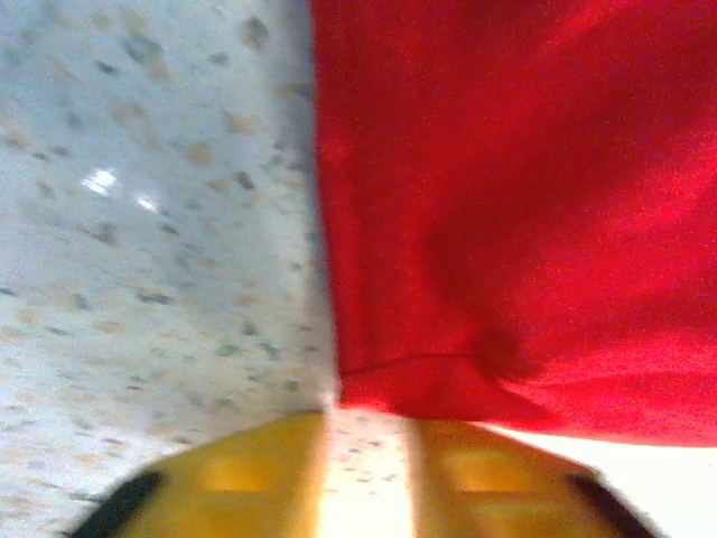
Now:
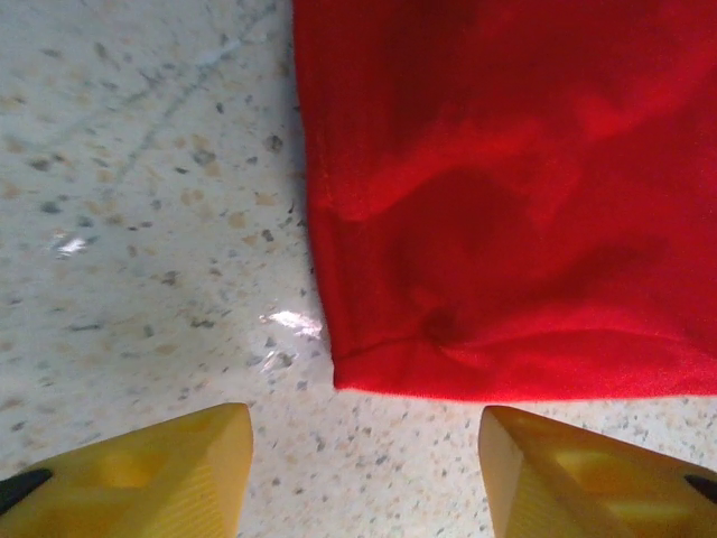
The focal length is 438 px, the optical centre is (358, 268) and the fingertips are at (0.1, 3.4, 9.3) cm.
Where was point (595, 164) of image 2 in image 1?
out of view
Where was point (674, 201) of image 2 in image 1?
out of view
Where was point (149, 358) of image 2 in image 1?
[86, 335]
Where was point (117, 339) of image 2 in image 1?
[39, 310]
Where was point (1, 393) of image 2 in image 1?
out of view
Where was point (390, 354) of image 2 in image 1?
[419, 372]
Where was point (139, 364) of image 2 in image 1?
[73, 342]
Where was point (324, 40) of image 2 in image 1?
out of view
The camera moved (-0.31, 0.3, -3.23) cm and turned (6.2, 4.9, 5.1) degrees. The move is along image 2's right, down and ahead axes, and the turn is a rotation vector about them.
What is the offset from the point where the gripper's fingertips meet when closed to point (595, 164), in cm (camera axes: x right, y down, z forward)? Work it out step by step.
In image 1: out of view, so can't triangulate
Depth by eye ≈ 10.2 cm
Right of the camera = (x − centre x) × depth ÷ focal length = (595 − 358) × 10.2 ÷ 438 = 5.5 cm
Down from the camera = (y − centre y) × depth ÷ focal length = (164 − 268) × 10.2 ÷ 438 = -2.4 cm
From the fingertips = (right, down, depth) − fingertips = (5.5, -2.4, 10.2) − (0.1, 3.4, 9.3) = (5.4, -5.8, 0.9) cm
Is that point where the fingertips would close? no
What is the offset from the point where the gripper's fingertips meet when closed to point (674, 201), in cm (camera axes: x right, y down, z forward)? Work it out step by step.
In image 1: out of view, so can't triangulate
Depth by eye ≈ 11.1 cm
Right of the camera = (x − centre x) × depth ÷ focal length = (674 − 358) × 11.1 ÷ 438 = 8.0 cm
Down from the camera = (y − centre y) × depth ÷ focal length = (201 − 268) × 11.1 ÷ 438 = -1.7 cm
From the fingertips = (right, down, depth) − fingertips = (8.0, -1.7, 11.1) − (0.1, 3.4, 9.3) = (7.9, -5.1, 1.8) cm
Is that point where the fingertips would close? no
